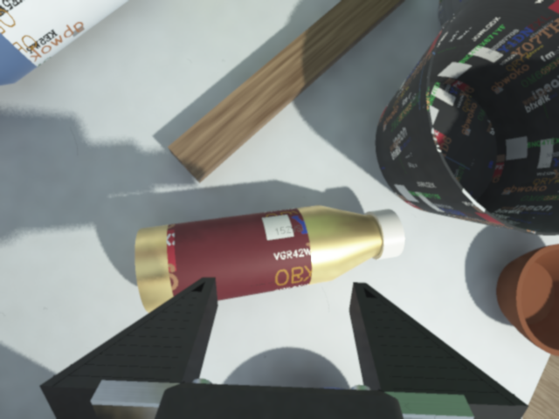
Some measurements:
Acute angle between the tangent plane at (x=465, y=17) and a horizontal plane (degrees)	80°
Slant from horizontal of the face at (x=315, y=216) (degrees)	47°
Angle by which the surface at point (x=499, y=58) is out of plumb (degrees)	11°
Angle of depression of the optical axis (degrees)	79°
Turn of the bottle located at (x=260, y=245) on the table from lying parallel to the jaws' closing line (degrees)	10°
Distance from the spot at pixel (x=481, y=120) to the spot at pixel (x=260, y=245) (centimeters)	20 centimetres
